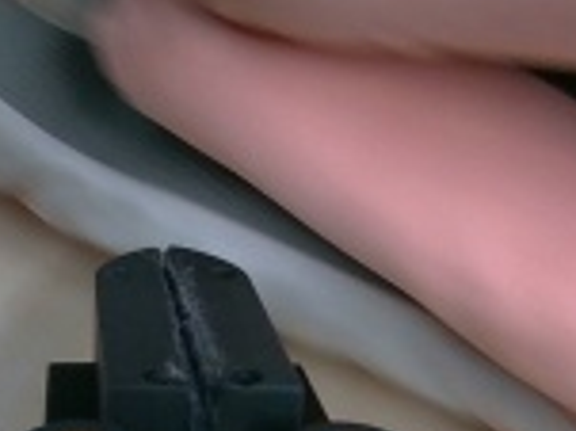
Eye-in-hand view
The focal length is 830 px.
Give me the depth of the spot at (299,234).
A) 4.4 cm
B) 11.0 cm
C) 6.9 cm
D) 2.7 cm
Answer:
B
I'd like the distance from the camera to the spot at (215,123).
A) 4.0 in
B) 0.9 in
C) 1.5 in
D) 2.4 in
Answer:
A
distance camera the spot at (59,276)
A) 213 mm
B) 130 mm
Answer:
B
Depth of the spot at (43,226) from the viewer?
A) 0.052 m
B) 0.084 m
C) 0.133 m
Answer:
C
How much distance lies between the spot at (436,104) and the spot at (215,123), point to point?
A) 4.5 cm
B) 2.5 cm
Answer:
B
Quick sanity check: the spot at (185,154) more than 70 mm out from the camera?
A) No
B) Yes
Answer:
B
